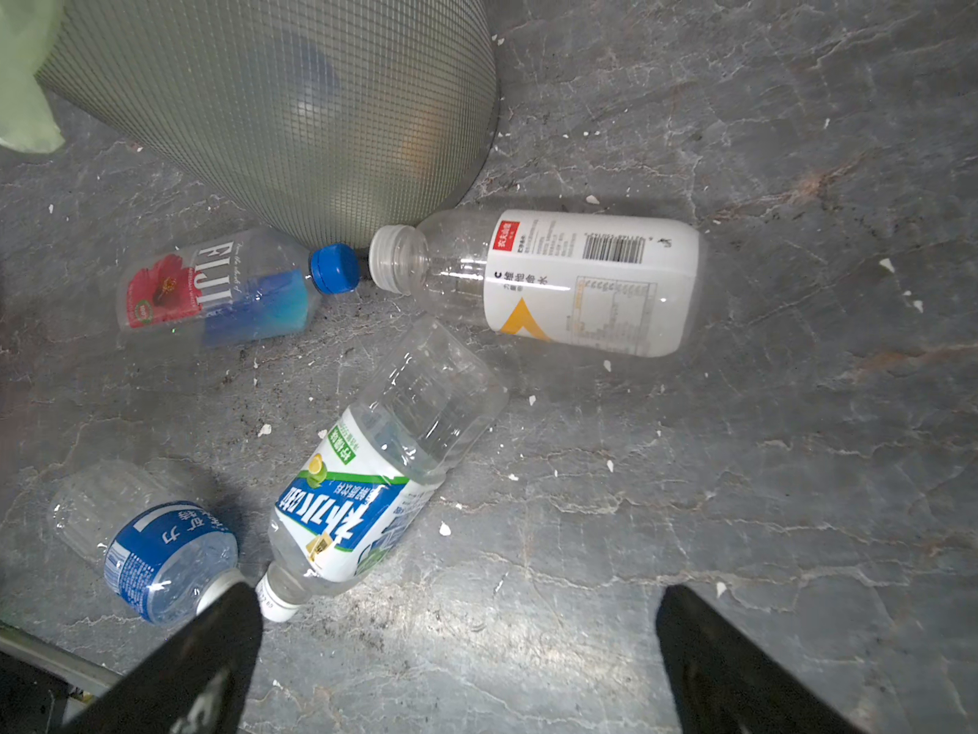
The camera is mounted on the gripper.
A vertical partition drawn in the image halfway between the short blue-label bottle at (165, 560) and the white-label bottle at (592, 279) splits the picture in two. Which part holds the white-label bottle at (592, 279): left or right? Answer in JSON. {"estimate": "right"}
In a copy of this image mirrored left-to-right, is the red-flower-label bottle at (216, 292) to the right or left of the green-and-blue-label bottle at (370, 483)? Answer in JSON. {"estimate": "right"}
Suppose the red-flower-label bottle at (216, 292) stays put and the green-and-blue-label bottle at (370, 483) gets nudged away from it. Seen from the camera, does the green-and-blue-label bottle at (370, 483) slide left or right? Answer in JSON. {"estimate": "right"}
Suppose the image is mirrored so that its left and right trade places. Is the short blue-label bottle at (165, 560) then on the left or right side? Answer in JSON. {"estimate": "right"}
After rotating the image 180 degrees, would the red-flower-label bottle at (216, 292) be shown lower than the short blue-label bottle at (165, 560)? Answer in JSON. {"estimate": "yes"}
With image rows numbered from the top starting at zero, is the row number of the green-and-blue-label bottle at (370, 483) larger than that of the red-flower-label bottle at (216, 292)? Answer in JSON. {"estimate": "yes"}
